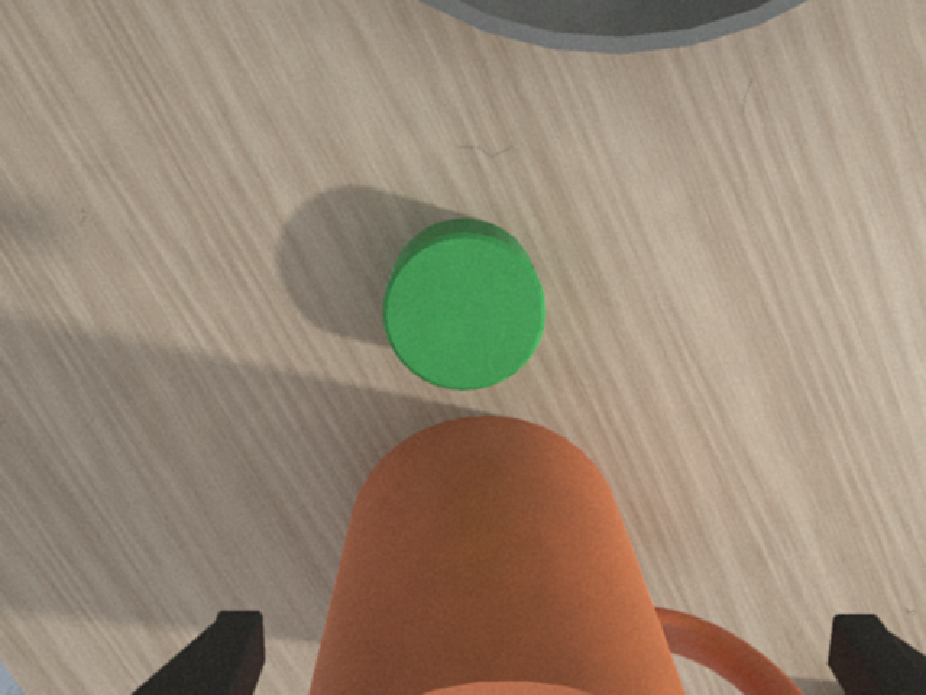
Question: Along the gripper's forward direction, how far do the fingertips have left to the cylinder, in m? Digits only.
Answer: 0.083

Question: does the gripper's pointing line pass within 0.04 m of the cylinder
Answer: Yes.

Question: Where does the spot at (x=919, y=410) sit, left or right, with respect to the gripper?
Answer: right

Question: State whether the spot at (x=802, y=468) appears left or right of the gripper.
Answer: right

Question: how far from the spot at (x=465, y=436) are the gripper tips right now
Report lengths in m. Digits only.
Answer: 0.094

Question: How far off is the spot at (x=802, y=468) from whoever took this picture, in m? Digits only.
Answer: 0.228

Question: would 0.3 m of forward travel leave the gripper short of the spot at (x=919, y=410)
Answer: No.

